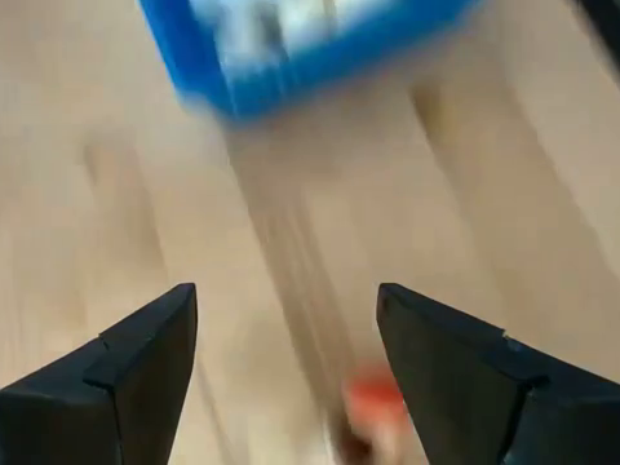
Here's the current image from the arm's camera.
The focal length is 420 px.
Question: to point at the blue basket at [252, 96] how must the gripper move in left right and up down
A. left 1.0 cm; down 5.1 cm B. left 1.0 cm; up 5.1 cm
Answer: B

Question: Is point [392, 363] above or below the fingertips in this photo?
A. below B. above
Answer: A

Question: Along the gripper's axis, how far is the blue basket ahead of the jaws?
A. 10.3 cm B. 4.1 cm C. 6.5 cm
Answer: A

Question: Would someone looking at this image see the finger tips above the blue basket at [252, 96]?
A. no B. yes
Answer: A

